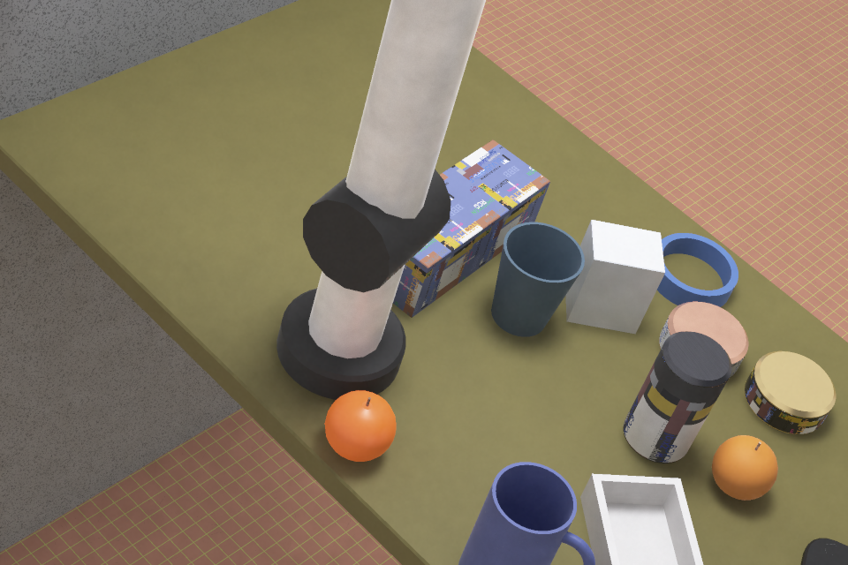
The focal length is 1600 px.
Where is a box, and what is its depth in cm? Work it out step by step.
Pixel: (616, 277)
Edge pixels: (606, 328), (626, 226)
Apparent size = sqrt((626 - 606)**2 + (328 - 226)**2) = 104 px
Actual size ~ 10.7 cm
Distance from the camera = focal length * actual size / apparent size = 1600 * 10.7 / 104 = 164.6 cm
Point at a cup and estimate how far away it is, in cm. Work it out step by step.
Pixel: (527, 293)
Edge pixels: (497, 323), (559, 229)
Apparent size = sqrt((559 - 497)**2 + (323 - 229)**2) = 113 px
Actual size ~ 11.1 cm
Distance from the camera = focal length * actual size / apparent size = 1600 * 11.1 / 113 = 157.2 cm
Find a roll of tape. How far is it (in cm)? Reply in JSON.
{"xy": [705, 254], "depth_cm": 171.8}
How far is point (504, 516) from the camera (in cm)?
127.9
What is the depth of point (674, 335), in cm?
145.6
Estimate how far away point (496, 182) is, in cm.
162.3
